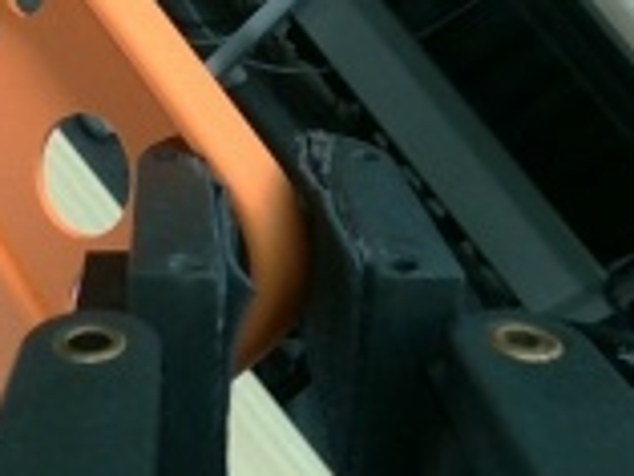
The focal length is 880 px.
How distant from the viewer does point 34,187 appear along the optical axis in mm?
113

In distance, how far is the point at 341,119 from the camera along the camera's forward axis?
6.723 feet

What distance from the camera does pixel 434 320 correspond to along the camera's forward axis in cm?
7.5

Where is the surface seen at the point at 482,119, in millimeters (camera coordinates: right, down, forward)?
(318, -239, 1784)

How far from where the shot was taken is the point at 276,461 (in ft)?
1.342

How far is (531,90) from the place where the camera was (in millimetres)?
1734

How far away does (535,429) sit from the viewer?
0.202 ft

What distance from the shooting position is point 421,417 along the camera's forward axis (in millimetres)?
79

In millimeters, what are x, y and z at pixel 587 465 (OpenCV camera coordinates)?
(16, 14, 58)

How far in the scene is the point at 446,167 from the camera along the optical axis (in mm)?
1643

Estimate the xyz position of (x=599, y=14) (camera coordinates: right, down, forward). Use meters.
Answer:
(0.278, -0.226, 0.909)

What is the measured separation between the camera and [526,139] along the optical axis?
5.866 ft
